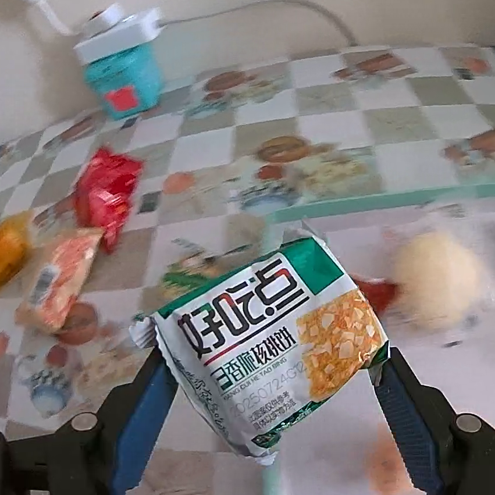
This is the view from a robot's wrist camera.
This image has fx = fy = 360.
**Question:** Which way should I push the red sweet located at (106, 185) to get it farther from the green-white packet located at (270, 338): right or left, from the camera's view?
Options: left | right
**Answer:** left

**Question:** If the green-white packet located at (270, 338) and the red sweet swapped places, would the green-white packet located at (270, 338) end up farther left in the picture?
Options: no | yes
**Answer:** yes

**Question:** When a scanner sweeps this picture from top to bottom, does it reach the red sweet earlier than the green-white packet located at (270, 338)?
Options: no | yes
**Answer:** yes

